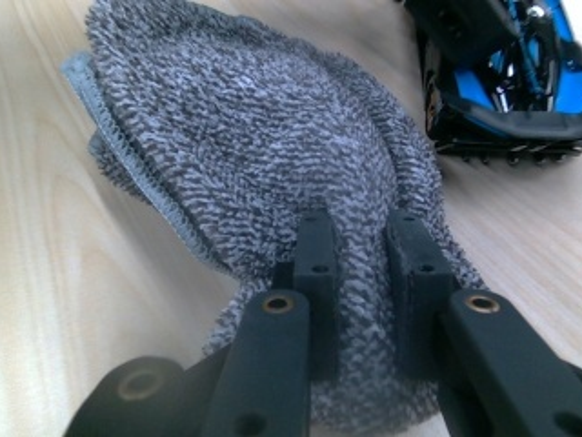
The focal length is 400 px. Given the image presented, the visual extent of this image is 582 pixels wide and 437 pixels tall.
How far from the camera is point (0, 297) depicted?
0.15 metres

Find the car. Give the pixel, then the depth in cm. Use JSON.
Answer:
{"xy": [522, 77], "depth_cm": 14.7}

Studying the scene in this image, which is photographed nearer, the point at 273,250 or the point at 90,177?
the point at 273,250

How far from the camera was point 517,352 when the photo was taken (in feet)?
0.17

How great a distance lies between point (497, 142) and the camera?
0.14 metres

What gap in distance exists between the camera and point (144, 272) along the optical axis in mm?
151

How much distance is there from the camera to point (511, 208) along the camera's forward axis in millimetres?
149

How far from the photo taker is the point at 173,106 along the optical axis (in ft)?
0.34

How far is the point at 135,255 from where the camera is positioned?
15.5 centimetres

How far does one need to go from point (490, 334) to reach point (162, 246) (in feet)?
0.42

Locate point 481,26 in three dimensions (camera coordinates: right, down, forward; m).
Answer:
(0.069, -0.070, 0.137)

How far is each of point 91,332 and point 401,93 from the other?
0.16 meters

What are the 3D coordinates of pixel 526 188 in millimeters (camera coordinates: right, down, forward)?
(96, -12, 153)

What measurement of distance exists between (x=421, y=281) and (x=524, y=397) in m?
0.03

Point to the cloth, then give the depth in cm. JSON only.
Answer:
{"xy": [250, 148], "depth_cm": 10.2}

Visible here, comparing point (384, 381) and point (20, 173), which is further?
point (20, 173)

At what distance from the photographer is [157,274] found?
15.1 centimetres

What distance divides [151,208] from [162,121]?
7.2cm

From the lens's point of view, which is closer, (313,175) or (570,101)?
(313,175)
